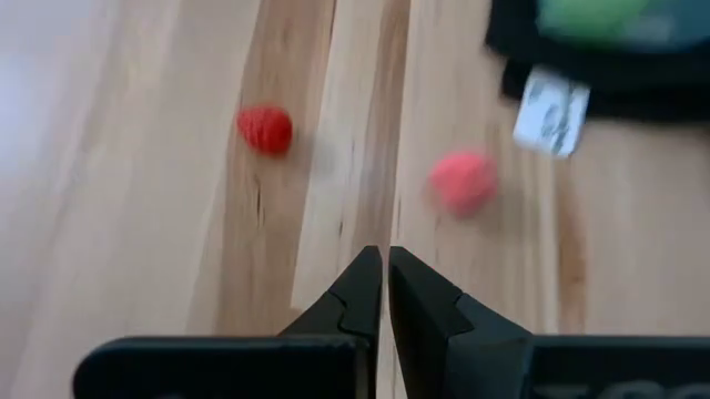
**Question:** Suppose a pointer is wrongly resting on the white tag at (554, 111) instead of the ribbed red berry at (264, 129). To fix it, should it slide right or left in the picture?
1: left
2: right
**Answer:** 1: left

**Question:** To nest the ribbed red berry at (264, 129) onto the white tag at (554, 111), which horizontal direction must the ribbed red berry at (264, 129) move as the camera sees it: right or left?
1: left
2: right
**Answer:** 2: right

